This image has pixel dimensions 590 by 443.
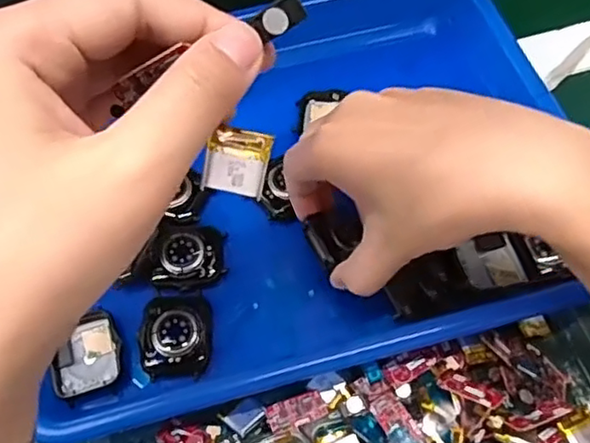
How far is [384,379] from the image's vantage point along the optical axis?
317mm

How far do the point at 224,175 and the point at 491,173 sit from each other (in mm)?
111

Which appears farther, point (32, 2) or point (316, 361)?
point (316, 361)

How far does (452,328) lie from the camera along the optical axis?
0.336 meters

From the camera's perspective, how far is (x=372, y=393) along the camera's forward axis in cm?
31.5

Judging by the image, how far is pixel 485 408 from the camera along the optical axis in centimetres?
29.3

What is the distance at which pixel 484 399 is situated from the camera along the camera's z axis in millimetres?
295

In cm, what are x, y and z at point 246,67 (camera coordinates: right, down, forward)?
(-1.3, -4.0, 16.3)

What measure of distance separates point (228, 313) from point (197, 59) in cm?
19.9

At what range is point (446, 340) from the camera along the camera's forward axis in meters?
0.334

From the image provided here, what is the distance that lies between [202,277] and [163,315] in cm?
3.0

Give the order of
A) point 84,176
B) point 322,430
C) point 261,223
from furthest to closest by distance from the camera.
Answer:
1. point 261,223
2. point 322,430
3. point 84,176

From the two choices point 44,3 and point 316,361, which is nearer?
point 44,3

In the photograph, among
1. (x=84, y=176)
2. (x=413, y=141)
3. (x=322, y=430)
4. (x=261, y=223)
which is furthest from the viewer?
(x=261, y=223)

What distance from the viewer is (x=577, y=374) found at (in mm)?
330

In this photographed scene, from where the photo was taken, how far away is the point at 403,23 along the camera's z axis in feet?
1.450

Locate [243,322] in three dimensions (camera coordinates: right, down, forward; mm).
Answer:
(-27, 54, 331)

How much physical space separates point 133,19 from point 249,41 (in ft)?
0.100

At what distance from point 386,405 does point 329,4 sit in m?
0.284

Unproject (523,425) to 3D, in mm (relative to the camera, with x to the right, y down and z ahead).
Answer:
(105, 94, 296)

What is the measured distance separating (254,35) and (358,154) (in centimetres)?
9.9

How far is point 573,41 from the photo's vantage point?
0.447 metres

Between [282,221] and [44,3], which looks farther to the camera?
[282,221]
